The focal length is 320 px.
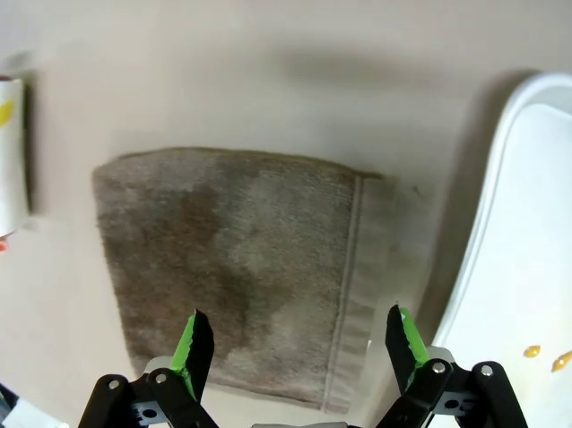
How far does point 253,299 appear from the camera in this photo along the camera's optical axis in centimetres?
18.2

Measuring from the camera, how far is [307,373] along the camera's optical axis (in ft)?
0.62

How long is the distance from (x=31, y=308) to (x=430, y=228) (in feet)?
1.11

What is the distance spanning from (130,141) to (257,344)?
0.474 feet

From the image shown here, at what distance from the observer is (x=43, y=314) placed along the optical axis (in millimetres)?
235

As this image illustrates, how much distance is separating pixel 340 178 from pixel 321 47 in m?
0.07

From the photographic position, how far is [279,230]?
0.539ft

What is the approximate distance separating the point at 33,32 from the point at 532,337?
42.0 cm

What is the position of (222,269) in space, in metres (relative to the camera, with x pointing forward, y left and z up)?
(0.178, 0.035, -0.030)

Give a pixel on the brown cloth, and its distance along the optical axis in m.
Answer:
(233,259), 0.175 m

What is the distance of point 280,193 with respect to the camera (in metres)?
0.16

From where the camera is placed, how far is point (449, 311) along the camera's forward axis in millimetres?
148

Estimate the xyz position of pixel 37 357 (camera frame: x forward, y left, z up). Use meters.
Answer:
(0.263, 0.279, -0.159)

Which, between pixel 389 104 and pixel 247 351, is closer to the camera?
pixel 389 104

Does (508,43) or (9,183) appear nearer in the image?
(508,43)

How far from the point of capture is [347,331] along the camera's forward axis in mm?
174

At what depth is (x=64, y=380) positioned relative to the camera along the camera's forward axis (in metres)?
0.27
